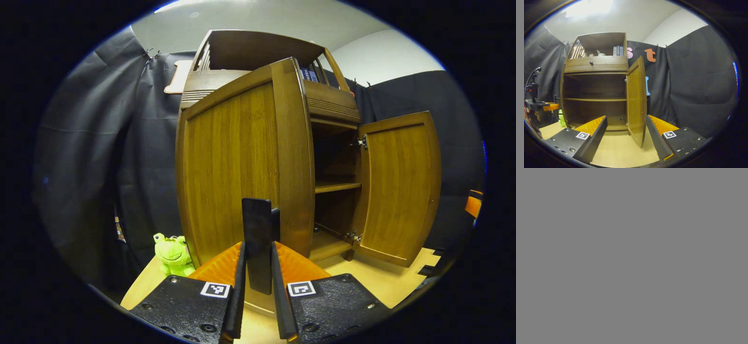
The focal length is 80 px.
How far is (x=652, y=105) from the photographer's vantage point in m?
0.980

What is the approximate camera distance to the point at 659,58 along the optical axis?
1099 millimetres

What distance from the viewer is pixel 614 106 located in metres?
0.819

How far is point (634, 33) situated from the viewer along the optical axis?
1.773m

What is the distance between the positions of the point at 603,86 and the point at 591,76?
0.247 m

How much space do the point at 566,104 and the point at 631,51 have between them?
3.566 ft

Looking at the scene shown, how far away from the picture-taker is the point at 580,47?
614 mm

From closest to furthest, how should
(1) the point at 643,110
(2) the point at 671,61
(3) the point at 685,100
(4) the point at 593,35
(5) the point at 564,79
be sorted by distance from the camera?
(1) the point at 643,110 → (5) the point at 564,79 → (4) the point at 593,35 → (3) the point at 685,100 → (2) the point at 671,61

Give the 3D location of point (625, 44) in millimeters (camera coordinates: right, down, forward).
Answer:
(-94, -449, 633)

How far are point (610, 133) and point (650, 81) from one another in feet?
2.853

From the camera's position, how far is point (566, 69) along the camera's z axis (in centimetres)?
37.8

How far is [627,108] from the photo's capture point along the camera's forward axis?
0.512m

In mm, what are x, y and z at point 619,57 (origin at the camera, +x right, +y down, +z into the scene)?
(-123, -242, 553)

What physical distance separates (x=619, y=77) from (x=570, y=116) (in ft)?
2.135

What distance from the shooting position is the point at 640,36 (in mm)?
1924

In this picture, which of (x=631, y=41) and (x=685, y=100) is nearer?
(x=685, y=100)

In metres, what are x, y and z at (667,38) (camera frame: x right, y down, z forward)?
(0.668, -1.038, 1.143)

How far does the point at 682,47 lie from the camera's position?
780 millimetres

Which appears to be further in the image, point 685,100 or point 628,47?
point 628,47

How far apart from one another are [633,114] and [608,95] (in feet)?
1.672

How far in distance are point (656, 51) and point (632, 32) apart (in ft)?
4.401

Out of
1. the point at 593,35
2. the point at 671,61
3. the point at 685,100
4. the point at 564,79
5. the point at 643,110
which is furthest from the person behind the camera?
the point at 671,61

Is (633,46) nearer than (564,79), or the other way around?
(564,79)
